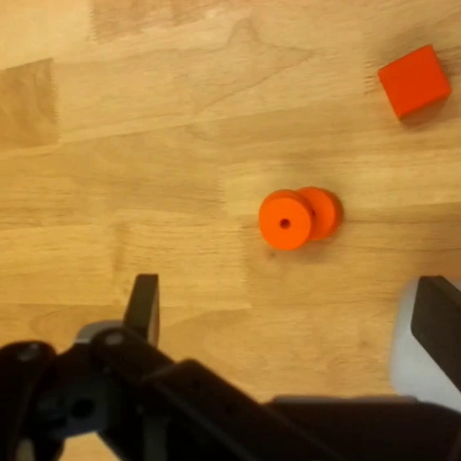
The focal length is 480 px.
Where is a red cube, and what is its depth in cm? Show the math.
Pixel: (414, 81)
Edges: (403, 57), (426, 107)
Span in pixels = √((426 − 403)² + (107 − 57)²) = 55 px
Physical span ≈ 3.4 cm
Depth = focal length × physical span / span in pixels = 480 × 3.4 / 55 = 29.7 cm
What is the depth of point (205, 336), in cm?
40.6
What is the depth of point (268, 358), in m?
0.39
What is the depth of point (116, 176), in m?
0.42
